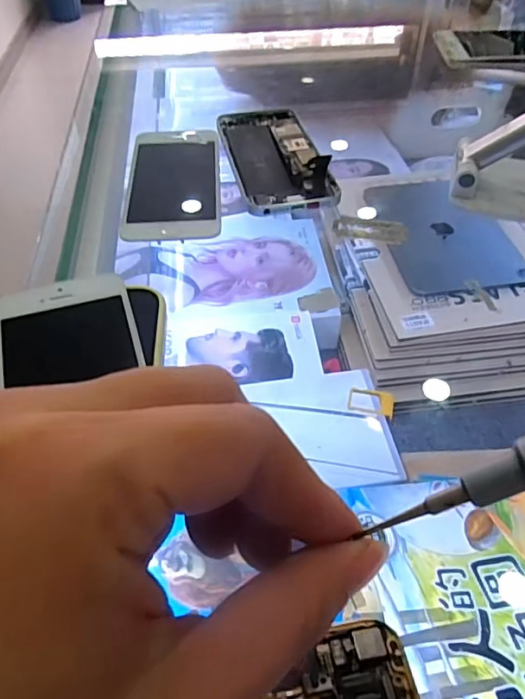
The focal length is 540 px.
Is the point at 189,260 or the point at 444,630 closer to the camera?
the point at 444,630

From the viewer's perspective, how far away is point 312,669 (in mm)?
160

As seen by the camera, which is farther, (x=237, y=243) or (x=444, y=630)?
(x=237, y=243)

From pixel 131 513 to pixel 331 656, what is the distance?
11.4 cm

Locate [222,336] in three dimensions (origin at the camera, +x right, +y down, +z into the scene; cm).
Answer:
(-4.0, -1.2, 53.2)

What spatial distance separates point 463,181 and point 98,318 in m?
0.217

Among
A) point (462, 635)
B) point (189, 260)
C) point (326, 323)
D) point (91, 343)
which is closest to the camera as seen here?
point (91, 343)

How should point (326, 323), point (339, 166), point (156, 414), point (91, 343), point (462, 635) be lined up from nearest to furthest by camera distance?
point (156, 414)
point (91, 343)
point (462, 635)
point (326, 323)
point (339, 166)

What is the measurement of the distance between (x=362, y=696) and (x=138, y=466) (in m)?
0.120

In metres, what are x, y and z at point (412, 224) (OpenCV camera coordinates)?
(0.173, -0.144, 0.621)

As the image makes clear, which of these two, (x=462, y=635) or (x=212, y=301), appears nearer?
(x=462, y=635)

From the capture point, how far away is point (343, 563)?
112mm

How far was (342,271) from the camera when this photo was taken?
2.063 ft

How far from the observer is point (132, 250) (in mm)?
635

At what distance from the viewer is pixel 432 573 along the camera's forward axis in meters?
0.303

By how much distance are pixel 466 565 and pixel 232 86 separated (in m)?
0.779

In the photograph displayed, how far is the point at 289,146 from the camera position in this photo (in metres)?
0.356

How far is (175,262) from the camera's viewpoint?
24.71 inches

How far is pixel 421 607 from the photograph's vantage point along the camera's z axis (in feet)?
0.941

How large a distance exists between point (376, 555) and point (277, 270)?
0.521 metres

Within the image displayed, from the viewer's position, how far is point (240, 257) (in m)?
0.637

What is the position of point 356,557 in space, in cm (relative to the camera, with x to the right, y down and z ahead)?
(2.0, 4.4, 11.4)

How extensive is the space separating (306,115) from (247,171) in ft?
1.896
